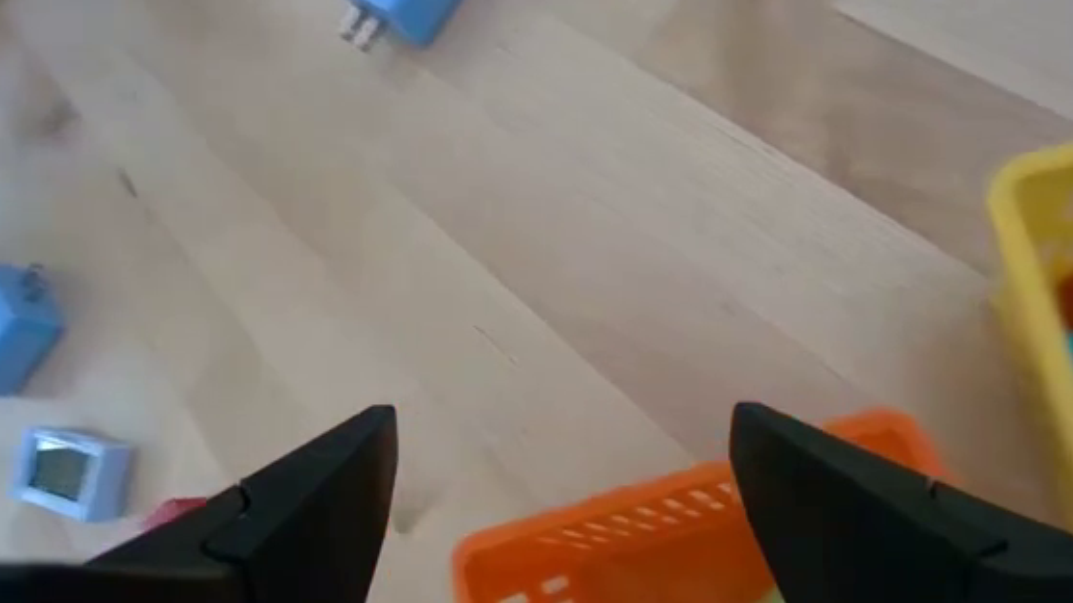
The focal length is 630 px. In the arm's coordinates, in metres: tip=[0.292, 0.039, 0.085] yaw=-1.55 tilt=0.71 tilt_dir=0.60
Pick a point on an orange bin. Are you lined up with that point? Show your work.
Orange bin: pixel (601, 586)
Going straight down, the gripper lands at: (680, 448)
Gap right in the image ≈ -0.026 m
Gap up in the image ≈ -0.043 m
Image right, in the arm's axes = (cos(yaw), sin(yaw)) = (cos(-1.55), sin(-1.55)) = (0.021, -1.000)
Image up, in the arm's axes = (-sin(yaw), cos(yaw)) = (1.000, 0.021)
Move = gap right · image right + gap up · image up = -0.026 · (0.021, -1.000) + (-0.043) · (1.000, 0.021) = (-0.044, 0.025) m
Goal = tip + move = (0.292, 0.039) + (-0.044, 0.025) = (0.248, 0.064) m
Length of the move = √((-0.044)² + 0.025²) = 0.051 m
Lined up (within 0.02 m)? 0.051 ≥ 0.02, so no
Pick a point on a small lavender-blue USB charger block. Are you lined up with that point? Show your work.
Small lavender-blue USB charger block: pixel (413, 22)
Going straight down, the gripper lands at: (680, 448)
Gap right in the image ≈ -0.095 m
Gap up in the image ≈ 0.174 m
Image right, in the arm's axes = (cos(yaw), sin(yaw)) = (cos(-1.55), sin(-1.55)) = (0.021, -1.000)
Image up, in the arm's axes = (-sin(yaw), cos(yaw)) = (1.000, 0.021)
Move = gap right · image right + gap up · image up = -0.095 · (0.021, -1.000) + 0.174 · (1.000, 0.021) = (0.172, 0.099) m
Goal = tip + move = (0.292, 0.039) + (0.172, 0.099) = (0.464, 0.138) m
Length of the move = √(0.172² + 0.099²) = 0.198 m
Lined up (within 0.02 m)? 0.198 ≥ 0.02, so no
